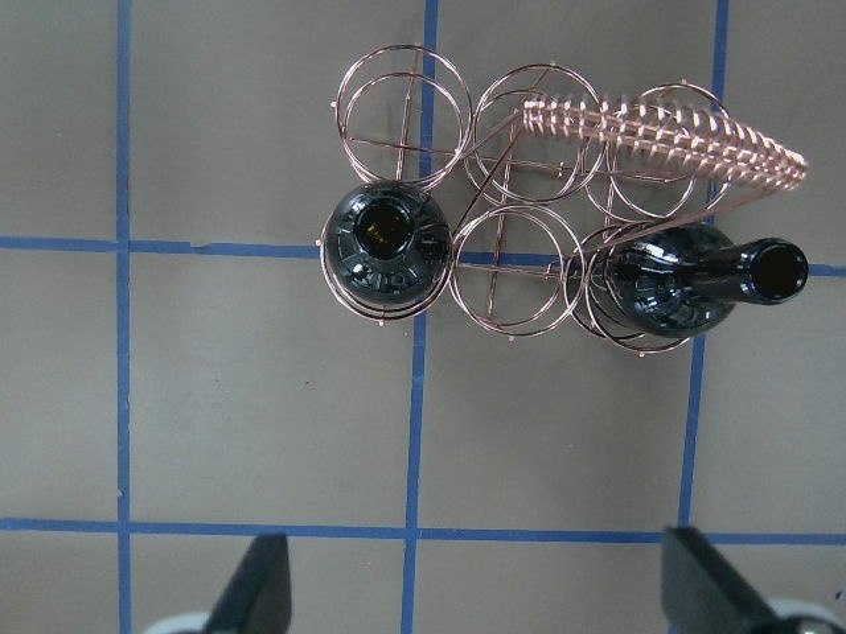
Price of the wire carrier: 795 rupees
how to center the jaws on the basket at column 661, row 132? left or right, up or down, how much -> 5.8 cm to the right, then 11.2 cm up.
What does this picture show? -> It shows a copper-coloured wire bottle carrier holding two dark bottles, seen from above on a grey surface with blue grid lines.
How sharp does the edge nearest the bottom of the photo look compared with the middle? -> Blurry at the bottom, sharper in the middle.
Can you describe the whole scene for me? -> A copper-coloured wire rack with round slots and a coiled handle stands on a grey surface marked with a grid of blue lines. Two dark glass bottles sit in slots at opposite ends of one row, and the other slots are empty. Blurry dark gripper fingers poke in at the bottom edge.
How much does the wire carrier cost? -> The wire carrier costs 795 rupees.
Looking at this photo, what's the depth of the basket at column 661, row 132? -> 18.2 cm.
